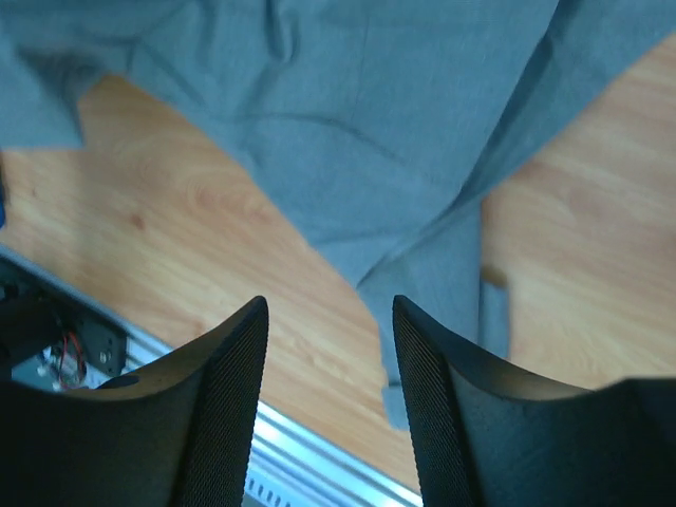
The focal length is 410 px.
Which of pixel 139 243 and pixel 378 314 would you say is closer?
pixel 378 314

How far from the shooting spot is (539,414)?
0.143 feet

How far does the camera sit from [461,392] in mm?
71

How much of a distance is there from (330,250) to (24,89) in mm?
182

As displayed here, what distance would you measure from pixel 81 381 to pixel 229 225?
0.315 meters

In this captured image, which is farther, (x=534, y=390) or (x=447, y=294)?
(x=447, y=294)

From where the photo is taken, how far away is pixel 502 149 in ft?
0.685

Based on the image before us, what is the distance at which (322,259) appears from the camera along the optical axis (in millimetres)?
285

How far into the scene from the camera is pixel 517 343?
25.1cm

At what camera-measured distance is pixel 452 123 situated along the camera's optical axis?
21.6 centimetres

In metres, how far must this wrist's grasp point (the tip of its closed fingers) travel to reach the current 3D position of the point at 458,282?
0.112

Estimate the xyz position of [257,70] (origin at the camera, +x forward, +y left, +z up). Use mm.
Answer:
(253, 47, 113)

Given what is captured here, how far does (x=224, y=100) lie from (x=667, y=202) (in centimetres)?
25.7

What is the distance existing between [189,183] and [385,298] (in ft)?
0.555

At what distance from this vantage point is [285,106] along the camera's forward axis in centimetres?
25.5

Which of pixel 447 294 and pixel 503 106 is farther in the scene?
pixel 447 294

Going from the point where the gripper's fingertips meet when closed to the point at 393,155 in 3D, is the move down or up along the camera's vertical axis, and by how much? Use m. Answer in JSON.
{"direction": "up", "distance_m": 0.075}

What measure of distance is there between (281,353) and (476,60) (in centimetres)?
24.8

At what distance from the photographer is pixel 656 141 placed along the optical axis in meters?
0.188

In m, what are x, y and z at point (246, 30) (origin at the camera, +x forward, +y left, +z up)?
(0.246, 0.052, 0.134)

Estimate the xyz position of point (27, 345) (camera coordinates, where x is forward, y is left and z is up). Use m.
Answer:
(0.393, 0.297, -0.092)

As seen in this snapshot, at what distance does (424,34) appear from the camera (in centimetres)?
20.9

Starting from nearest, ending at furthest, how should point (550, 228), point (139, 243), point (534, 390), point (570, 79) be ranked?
point (534, 390)
point (570, 79)
point (550, 228)
point (139, 243)

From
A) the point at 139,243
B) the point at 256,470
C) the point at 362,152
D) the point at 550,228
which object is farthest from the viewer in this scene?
the point at 256,470

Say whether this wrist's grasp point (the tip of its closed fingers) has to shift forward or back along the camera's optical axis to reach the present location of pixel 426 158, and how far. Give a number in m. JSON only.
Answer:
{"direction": "forward", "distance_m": 0.075}

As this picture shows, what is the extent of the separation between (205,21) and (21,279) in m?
0.361

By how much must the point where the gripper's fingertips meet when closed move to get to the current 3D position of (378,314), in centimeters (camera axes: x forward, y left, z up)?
(12.6, -3.1, -2.2)
